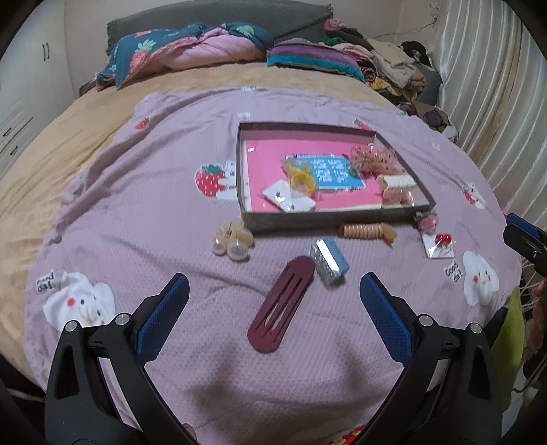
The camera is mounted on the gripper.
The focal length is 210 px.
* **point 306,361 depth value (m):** 0.159
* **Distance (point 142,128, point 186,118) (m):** 0.105
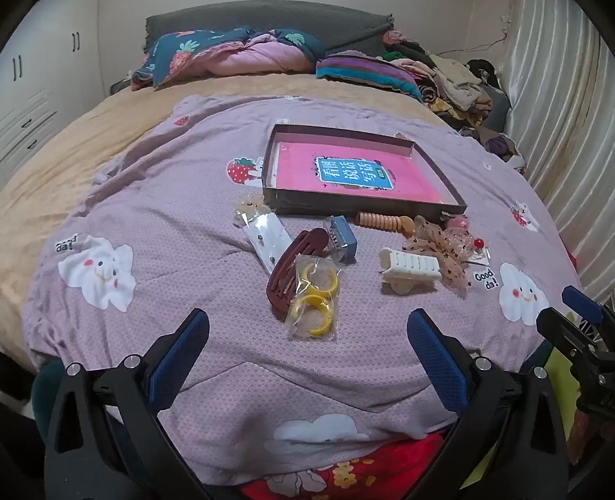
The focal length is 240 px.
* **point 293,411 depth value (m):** 0.175
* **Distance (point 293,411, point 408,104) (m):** 1.205
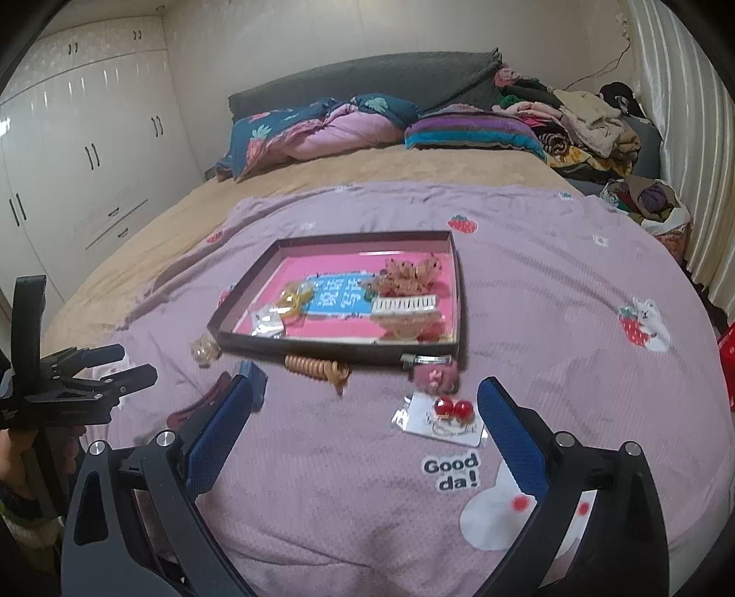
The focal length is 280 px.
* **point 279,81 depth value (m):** 1.674
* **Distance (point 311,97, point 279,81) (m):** 0.374
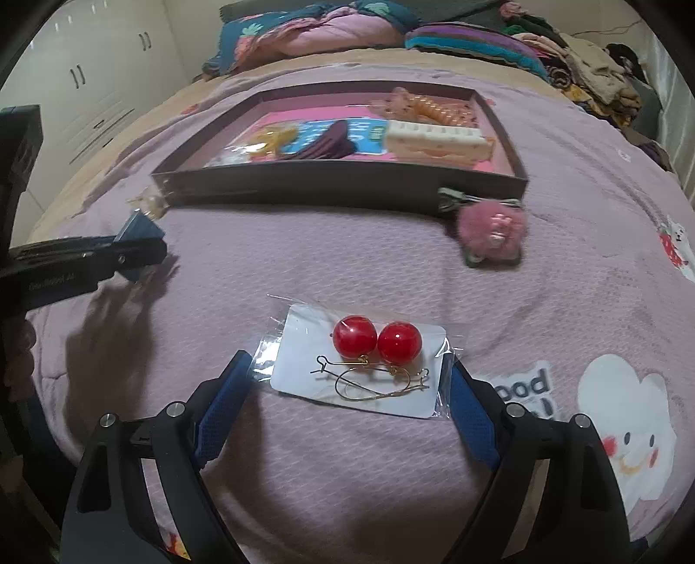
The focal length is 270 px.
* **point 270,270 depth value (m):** 0.146
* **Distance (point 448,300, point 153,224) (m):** 0.191
